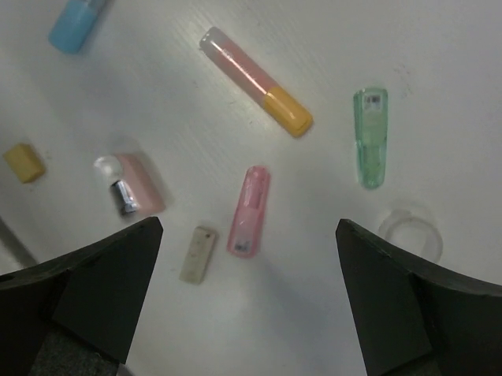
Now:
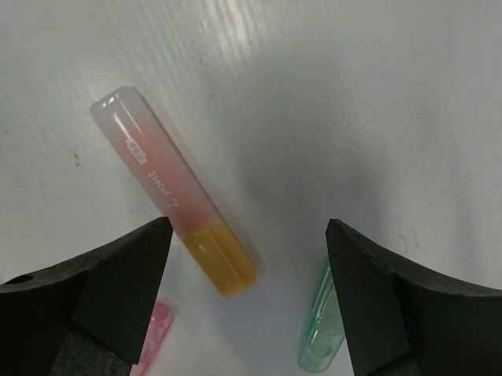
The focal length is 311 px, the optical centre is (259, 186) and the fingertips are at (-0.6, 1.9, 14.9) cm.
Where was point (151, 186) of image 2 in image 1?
[238, 71]
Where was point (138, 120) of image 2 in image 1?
[223, 40]
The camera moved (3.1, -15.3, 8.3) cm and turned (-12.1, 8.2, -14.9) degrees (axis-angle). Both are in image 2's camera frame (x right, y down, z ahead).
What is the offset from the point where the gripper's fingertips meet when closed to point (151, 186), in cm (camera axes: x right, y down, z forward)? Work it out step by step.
In image 1: (238, 71)
Lens distortion: small
Corrected for the turn = (238, 71) rotated by (12.1, -8.2, 14.9) degrees = (232, -21)
Parallax in y = -21 - 186 = -207 px
Pixels from centre = -21 - 186 = -207 px
Depth = (focal length · move down - pixels from centre · move ahead) / parallax = (311 · (-15.3) - (-207) · 8.3) / (-207) = (-4758.3 - (-1718.1)) / (-207) = -3040.2 / (-207) = 14.7 cm
Right of the camera = (x - centre x) · depth / focal length = (151 - 259) · 14.7 / 311 = -5.1 cm
Down from the camera = (y - centre y) · depth / focal length = (186 - 186) · 14.7 / 311 = 0.0 cm
Offset = (right, down, depth) - fingertips = (-5.1, 0.0, 14.7) - (-0.6, 1.9, 14.9) = (-4.5, -1.9, -0.2) cm
Is that point where the fingertips would close? maybe
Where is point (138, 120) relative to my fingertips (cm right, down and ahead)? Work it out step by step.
In image 1: (223, 40)
Lens distortion: small
Corrected for the turn = (223, 40) rotated by (12.1, -8.2, 14.9) degrees = (224, -66)
Parallax in y = -66 - 120 = -186 px
Pixels from centre = -66 - 186 = -252 px
Depth = (focal length · move down - pixels from centre · move ahead) / parallax = (311 · (-15.3) - (-252) · 8.3) / (-186) = (-4758.3 - (-2091.6)) / (-186) = -2666.7 / (-186) = 14.3 cm
Right of the camera = (x - centre x) · depth / focal length = (138 - 259) · 14.3 / 311 = -5.6 cm
Down from the camera = (y - centre y) · depth / focal length = (120 - 186) · 14.3 / 311 = -3.0 cm
Offset = (right, down, depth) - fingertips = (-5.6, -3.0, 14.3) - (-0.6, 1.9, 14.9) = (-5.0, -4.9, -0.6) cm
Is that point where the fingertips would close? no
